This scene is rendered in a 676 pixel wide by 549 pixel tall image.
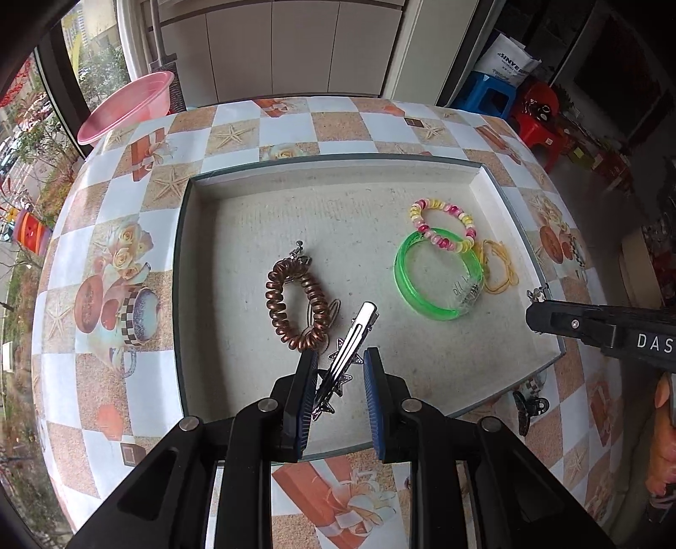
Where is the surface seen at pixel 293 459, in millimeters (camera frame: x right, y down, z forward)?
(-14, 51, 65)

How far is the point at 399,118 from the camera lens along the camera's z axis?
0.292 m

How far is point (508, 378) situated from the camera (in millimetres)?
178

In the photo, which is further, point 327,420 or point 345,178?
point 345,178

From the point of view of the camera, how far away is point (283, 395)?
8.6cm

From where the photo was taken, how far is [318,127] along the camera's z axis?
0.857 feet

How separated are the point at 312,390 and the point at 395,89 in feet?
4.582

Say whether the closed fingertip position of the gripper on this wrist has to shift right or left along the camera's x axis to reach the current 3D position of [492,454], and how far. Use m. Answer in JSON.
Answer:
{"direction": "right", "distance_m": 0.041}

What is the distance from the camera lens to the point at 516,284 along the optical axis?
0.214 m

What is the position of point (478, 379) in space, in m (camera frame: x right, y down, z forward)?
(0.109, 0.072, 0.178)

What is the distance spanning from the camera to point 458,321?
19.2 cm

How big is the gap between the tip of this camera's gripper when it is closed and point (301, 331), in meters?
0.051

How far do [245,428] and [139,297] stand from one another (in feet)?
0.562

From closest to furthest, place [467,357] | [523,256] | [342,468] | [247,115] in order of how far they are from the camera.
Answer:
[342,468] < [467,357] < [523,256] < [247,115]

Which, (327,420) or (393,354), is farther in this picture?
(393,354)

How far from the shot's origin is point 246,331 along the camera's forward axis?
17.0 cm

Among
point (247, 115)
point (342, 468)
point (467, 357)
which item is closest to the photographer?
point (342, 468)

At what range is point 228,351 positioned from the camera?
16.4cm

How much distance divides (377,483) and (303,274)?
160mm

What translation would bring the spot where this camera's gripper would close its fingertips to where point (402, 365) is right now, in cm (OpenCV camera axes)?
(4.4, 2.0, 4.4)

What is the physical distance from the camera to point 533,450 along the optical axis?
0.523 ft

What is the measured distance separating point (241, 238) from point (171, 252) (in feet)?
0.215

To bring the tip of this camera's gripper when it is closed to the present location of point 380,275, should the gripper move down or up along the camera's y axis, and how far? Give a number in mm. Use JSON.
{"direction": "up", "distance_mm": 45}

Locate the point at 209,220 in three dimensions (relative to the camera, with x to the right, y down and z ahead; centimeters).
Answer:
(-11.3, -5.9, 19.9)

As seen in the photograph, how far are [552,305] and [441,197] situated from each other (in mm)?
160

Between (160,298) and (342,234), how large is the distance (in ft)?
0.518

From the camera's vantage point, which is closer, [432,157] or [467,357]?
[467,357]
